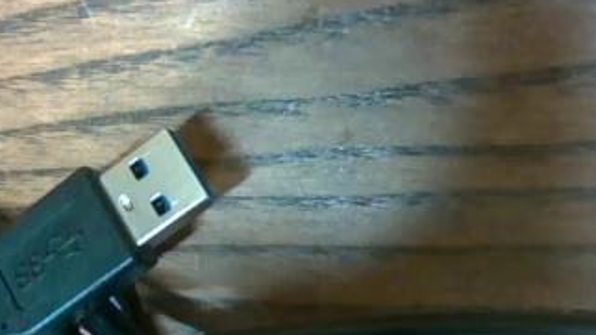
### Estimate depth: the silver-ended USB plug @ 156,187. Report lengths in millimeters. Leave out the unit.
84

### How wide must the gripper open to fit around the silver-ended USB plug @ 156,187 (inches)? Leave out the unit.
0.5

